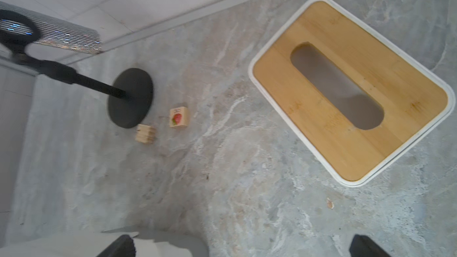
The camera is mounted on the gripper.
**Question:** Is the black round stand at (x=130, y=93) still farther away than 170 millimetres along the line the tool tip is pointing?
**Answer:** Yes.

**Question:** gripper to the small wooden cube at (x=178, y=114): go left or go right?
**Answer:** Pretty sure it's left.

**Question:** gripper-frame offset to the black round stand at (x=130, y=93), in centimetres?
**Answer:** The hand-frame displacement from the fingertips to the black round stand at (x=130, y=93) is 22.8 centimetres left, 6.8 centimetres down and 35.4 centimetres forward.

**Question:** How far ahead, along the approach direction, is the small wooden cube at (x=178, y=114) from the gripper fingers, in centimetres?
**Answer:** Roughly 28.0 centimetres ahead of the tips.

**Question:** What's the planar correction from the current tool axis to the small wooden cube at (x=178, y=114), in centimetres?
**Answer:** Aligning the claw with the small wooden cube at (x=178, y=114) in the gripper's frame takes 11.3 centimetres left and 7.6 centimetres down.

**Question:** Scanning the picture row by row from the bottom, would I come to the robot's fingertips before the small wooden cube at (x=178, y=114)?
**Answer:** Yes.

